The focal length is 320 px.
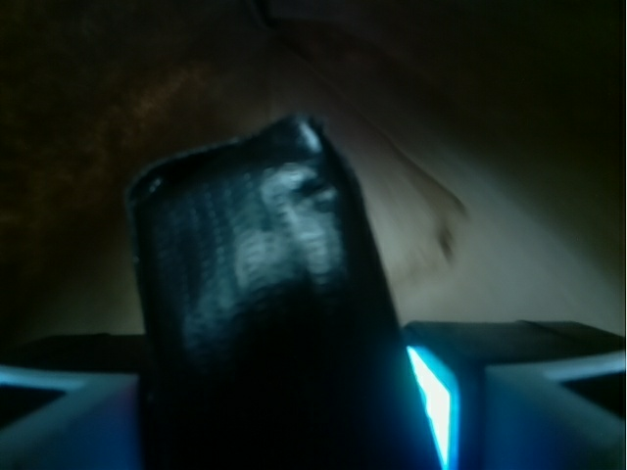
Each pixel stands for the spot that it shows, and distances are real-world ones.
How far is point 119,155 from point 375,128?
0.089m

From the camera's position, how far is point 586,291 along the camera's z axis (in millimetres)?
94

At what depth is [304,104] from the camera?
0.112 metres

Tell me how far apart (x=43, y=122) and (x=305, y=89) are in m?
0.083

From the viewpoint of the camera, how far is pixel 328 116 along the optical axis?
0.112 meters

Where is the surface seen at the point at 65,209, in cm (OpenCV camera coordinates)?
(-8.0, -1.1, 10.7)

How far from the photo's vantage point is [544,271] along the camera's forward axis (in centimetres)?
9.6

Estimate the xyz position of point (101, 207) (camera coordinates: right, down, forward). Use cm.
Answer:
(-6.9, -1.2, 11.1)

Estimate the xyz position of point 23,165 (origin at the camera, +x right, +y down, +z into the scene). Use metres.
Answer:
(-0.084, -0.023, 0.092)

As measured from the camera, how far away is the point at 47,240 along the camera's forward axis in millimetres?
107

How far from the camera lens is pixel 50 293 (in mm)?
110

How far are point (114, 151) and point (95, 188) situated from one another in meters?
0.015

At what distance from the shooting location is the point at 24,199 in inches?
3.84

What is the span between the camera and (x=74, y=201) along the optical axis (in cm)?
10.8

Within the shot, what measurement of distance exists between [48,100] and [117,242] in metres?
0.049

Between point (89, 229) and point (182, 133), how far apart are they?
1.86 inches

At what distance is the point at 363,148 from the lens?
0.110 metres
